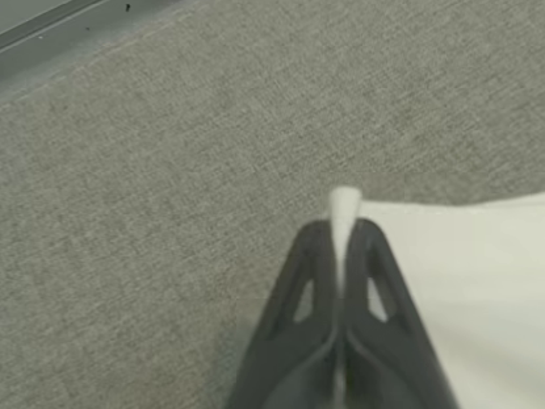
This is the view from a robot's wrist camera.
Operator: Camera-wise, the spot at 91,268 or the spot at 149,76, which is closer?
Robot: spot at 91,268
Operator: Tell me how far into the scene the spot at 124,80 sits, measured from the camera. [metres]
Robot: 0.195
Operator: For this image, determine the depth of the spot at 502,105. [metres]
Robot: 0.177
